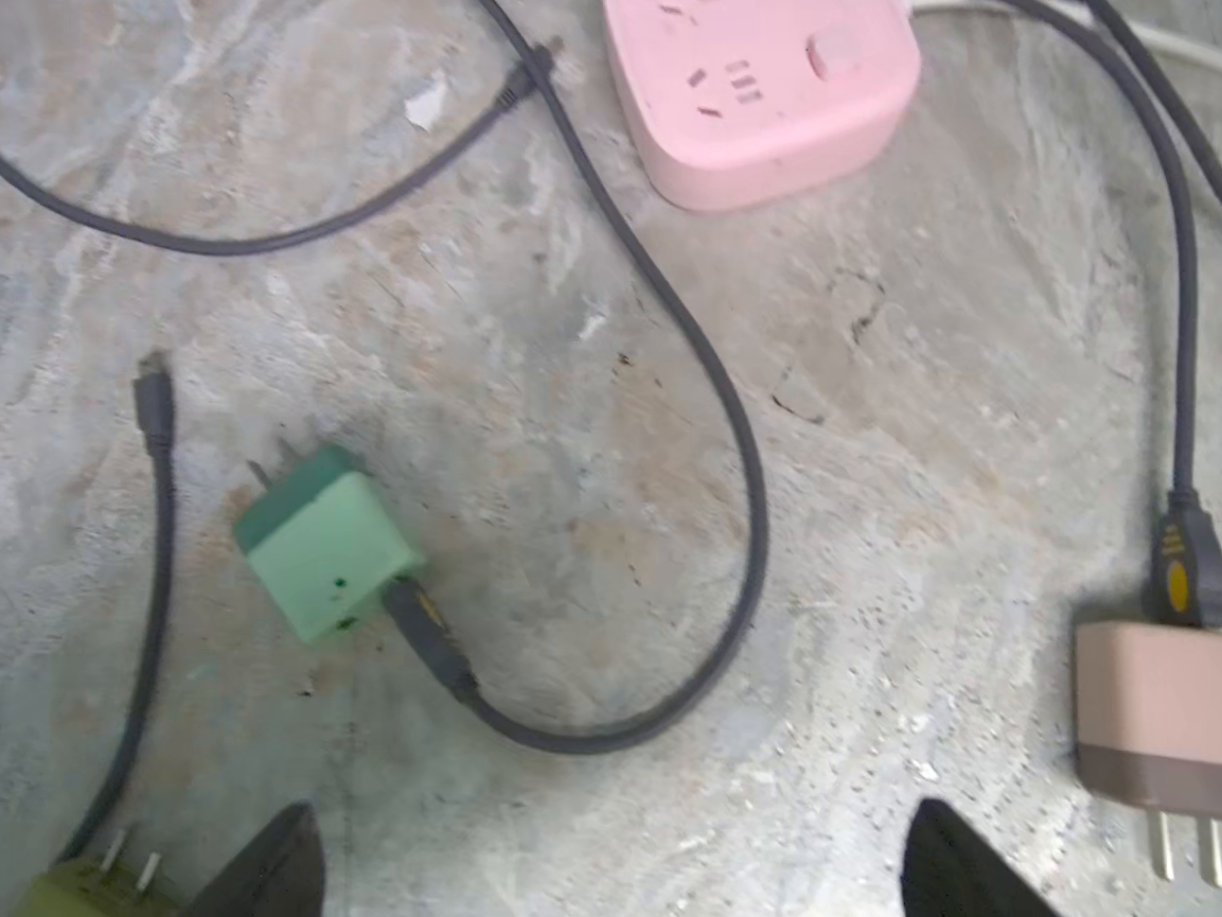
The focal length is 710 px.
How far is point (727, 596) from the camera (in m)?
0.23
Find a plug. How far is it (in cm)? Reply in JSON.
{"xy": [1179, 723], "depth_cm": 18.8}
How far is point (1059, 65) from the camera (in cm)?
26.8
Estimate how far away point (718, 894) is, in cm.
20.6
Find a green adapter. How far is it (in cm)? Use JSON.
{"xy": [323, 547], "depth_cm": 21.3}
